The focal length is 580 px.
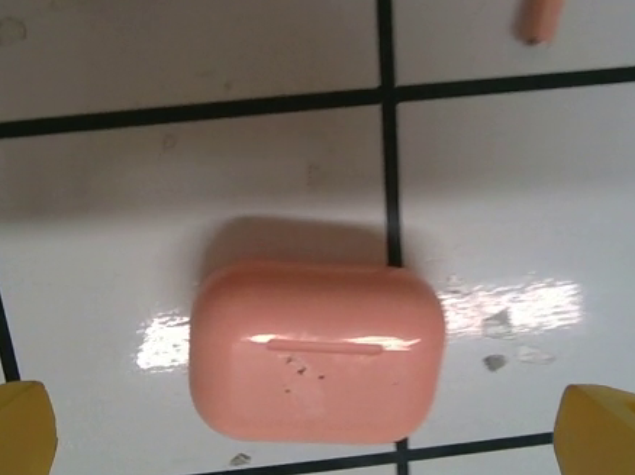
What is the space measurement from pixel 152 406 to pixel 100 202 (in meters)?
0.057

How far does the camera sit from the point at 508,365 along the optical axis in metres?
0.159

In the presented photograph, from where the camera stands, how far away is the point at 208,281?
133 millimetres

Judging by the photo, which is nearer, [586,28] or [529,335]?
[586,28]

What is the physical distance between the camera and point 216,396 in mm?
132

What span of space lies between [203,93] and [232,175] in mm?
20

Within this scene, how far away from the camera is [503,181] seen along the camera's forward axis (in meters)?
0.142

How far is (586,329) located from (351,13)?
104 mm

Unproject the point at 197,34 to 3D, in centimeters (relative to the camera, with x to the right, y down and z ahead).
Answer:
(-2.7, -4.5, 12.4)

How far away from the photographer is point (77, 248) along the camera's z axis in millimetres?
137

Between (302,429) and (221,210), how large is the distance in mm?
55

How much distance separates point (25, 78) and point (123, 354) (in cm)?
7.1

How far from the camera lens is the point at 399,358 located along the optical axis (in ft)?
0.433

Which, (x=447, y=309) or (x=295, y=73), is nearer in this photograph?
(x=295, y=73)

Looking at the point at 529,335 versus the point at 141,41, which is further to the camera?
the point at 529,335

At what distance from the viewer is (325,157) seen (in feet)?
0.445

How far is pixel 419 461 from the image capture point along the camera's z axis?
166 millimetres

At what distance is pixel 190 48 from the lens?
12.5 centimetres

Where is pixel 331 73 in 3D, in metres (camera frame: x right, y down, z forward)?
(0.003, -0.038, 0.130)

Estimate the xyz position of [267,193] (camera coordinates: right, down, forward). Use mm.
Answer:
(-12, -11, 137)

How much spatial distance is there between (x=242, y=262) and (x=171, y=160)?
0.097ft
